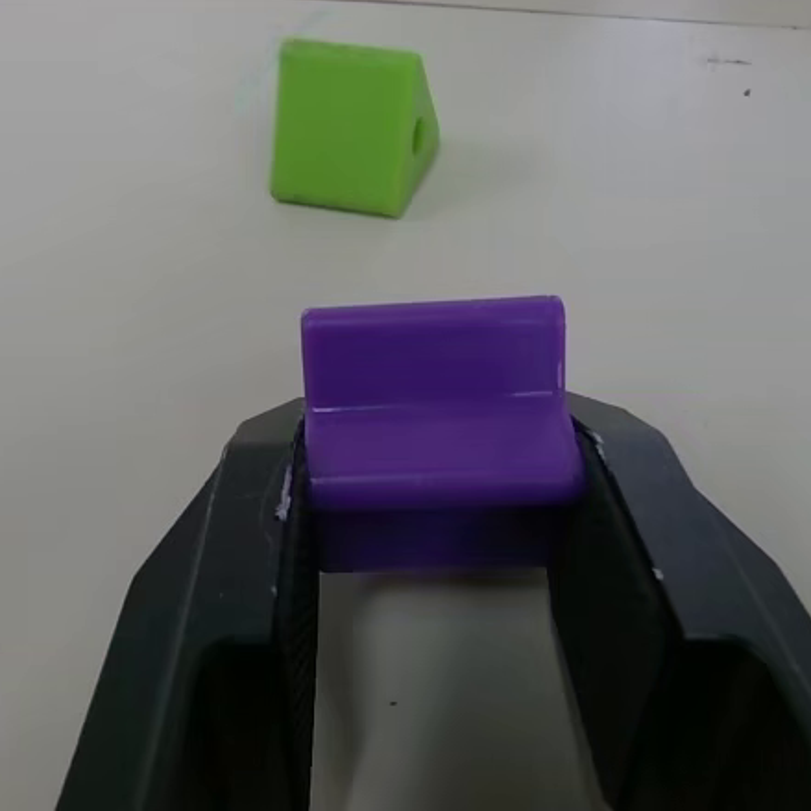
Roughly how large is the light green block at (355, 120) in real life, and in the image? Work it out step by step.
Actual size ≈ 3.1 cm
Edge pixels: (346, 212), (363, 46)
Size in the image = √((363 - 346)² + (212 - 46)²) = 167 px
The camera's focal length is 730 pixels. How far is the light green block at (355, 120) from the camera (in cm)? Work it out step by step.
Depth = focal length × actual size / size in the image = 730 × 3.1 / 167 = 13.6 cm
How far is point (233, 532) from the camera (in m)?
0.065
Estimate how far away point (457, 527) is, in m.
0.078
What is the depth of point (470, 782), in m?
0.078
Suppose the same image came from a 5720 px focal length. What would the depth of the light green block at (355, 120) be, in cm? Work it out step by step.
Depth = focal length × actual size / size in the image = 5720 × 3.1 / 167 = 106.2 cm
